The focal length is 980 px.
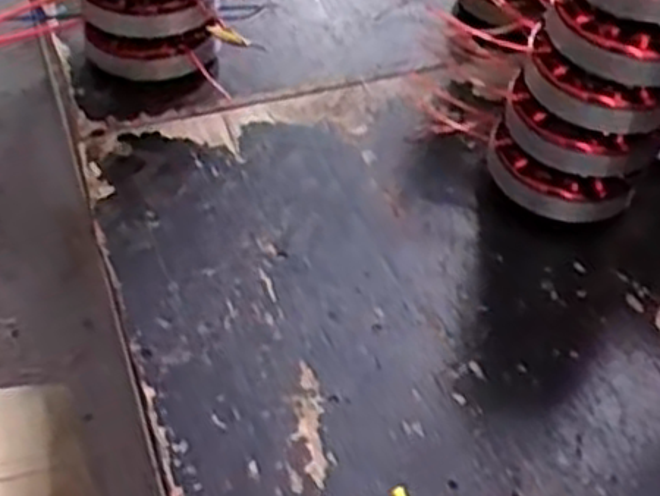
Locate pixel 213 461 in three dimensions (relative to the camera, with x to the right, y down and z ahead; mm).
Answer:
(-53, 96, 447)

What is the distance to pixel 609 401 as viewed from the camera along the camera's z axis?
0.486 m

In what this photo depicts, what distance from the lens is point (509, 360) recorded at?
496mm

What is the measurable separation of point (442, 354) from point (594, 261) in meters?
0.111

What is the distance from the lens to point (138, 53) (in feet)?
2.041

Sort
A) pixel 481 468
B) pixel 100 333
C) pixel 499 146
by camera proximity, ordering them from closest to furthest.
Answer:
pixel 481 468 < pixel 499 146 < pixel 100 333

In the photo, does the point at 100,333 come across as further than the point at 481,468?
Yes

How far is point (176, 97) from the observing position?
0.634 metres

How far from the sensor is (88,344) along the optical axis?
122.7 centimetres

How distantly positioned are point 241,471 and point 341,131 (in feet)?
0.802

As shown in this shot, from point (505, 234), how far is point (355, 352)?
0.123 metres

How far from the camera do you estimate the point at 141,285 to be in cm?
52.1

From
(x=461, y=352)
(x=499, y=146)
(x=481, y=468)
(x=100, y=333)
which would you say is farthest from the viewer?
(x=100, y=333)

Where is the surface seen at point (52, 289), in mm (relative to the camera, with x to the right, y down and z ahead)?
(-351, 53, 1239)

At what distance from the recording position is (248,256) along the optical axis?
1.747 feet

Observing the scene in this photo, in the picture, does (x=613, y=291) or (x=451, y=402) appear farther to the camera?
(x=613, y=291)

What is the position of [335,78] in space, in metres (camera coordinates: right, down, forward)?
(0.003, -0.111, 0.640)

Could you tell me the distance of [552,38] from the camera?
52.5cm

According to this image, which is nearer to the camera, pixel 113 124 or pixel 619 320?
pixel 619 320

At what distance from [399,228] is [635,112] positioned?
143 mm

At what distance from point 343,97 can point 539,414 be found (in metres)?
0.251

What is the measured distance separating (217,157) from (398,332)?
0.536 ft

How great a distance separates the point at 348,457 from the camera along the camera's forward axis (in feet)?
1.487
